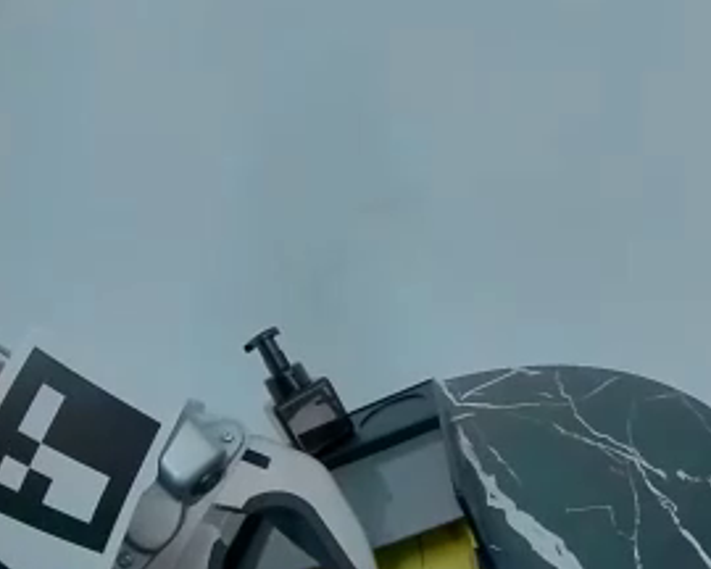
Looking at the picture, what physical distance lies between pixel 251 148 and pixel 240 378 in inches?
18.51

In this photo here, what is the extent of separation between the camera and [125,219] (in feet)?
2.90

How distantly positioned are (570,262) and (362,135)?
1.496 feet

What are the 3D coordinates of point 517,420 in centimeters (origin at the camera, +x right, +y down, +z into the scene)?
(18.7, 15.2, 41.6)

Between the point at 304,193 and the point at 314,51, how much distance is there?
27.5cm

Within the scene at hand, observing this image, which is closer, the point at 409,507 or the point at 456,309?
the point at 409,507

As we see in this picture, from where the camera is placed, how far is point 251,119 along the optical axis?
2.643 ft

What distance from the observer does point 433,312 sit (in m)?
0.77

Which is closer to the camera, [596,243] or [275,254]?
[596,243]

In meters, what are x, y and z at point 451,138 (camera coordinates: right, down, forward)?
(0.168, -0.274, 0.735)

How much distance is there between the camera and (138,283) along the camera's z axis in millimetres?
892

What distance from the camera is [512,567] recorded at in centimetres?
21.5

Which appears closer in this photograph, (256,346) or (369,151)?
(256,346)

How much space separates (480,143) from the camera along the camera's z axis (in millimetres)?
726

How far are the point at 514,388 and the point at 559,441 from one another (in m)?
0.17

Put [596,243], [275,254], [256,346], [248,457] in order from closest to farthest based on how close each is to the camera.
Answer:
[248,457] < [256,346] < [596,243] < [275,254]

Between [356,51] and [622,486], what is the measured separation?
81.3 centimetres

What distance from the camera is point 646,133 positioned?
0.66 m

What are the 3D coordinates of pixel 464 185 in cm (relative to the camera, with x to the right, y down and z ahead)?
(19.6, -18.8, 73.9)

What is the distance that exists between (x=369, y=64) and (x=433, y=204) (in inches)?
11.39

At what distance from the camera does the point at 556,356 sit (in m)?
0.72

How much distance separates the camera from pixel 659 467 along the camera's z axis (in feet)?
0.76

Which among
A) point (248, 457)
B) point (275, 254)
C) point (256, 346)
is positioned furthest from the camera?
point (275, 254)
